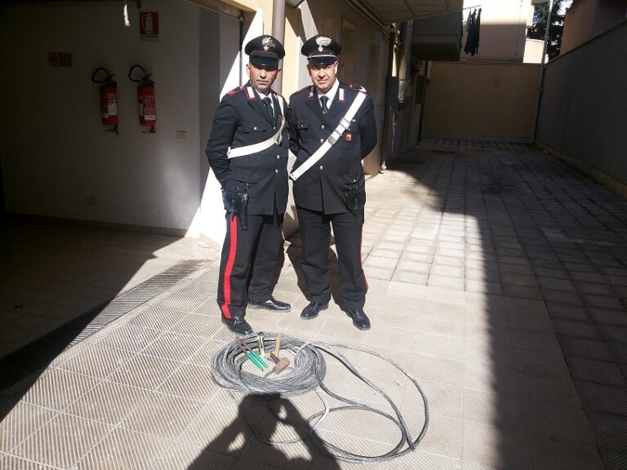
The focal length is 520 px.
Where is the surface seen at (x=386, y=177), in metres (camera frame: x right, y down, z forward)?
(1.49, -1.18, 10.67)

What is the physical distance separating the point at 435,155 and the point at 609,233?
9.42 metres

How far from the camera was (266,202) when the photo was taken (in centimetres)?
338

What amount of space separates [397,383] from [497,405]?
531 millimetres

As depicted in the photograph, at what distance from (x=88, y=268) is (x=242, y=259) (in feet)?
6.36

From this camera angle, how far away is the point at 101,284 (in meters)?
4.27

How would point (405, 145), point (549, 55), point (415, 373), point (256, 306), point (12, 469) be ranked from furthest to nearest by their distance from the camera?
point (549, 55) → point (405, 145) → point (256, 306) → point (415, 373) → point (12, 469)

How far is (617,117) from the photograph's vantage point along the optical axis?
10039 mm

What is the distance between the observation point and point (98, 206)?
18.9 feet

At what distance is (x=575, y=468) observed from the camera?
2293mm

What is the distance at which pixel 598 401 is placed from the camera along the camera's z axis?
2828 mm

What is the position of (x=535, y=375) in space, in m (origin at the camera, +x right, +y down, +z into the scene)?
(1.30, 0.83, 3.06)

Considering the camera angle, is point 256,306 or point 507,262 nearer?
point 256,306

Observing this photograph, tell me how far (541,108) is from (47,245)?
19.1m

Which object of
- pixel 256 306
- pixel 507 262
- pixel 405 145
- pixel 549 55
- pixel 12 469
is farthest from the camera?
pixel 549 55

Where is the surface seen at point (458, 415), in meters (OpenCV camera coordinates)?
(0.73, 0.92, 2.64)

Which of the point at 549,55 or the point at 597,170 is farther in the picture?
the point at 549,55

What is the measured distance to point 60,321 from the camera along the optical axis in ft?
11.7

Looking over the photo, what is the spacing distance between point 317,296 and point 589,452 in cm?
193

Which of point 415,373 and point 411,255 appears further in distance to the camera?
point 411,255

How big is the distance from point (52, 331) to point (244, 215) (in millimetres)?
1475

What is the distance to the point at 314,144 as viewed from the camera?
11.1 ft

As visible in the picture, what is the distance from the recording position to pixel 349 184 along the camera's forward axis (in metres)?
3.43
